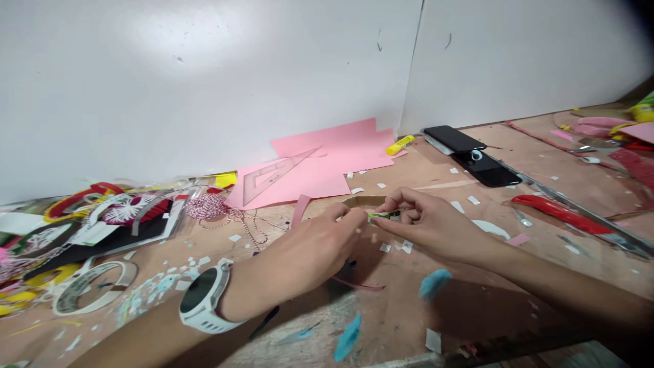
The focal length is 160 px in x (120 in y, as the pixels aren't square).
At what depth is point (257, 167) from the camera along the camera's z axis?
0.47m

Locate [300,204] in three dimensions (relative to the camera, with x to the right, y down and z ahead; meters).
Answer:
(-0.068, 0.058, 0.340)

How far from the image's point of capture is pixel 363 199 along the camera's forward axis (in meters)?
0.32

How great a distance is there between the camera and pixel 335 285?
235 mm

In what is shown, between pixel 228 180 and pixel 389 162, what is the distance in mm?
461

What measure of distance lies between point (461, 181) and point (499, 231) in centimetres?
14.9

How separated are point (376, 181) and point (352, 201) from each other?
0.12m

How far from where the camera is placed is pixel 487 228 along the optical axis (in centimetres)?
28.1

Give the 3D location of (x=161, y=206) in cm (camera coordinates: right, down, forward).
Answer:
(-41.8, 7.6, 38.7)

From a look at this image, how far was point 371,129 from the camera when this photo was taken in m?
0.46

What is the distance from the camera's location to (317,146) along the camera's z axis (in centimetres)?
45.8

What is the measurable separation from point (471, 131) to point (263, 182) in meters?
0.67

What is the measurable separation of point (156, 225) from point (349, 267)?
1.514 feet

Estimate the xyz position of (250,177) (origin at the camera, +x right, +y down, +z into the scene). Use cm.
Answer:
(-22.9, -2.2, 44.2)

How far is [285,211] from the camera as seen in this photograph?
35.9 cm

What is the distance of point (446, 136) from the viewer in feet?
1.42

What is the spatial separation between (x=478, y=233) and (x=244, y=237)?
14.40 inches

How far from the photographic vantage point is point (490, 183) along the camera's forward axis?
0.36 m
